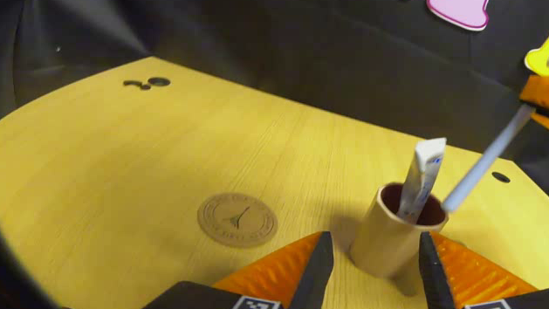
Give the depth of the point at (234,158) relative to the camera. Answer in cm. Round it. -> I'd say 43cm.
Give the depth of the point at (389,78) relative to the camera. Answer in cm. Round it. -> I'd say 56cm.
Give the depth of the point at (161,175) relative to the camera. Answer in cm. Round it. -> I'd say 36cm.
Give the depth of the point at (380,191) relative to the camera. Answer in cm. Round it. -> I'd say 26cm.
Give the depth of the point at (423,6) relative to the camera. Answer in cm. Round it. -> I'd say 43cm.
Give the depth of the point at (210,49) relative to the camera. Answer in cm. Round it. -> I'd say 64cm.
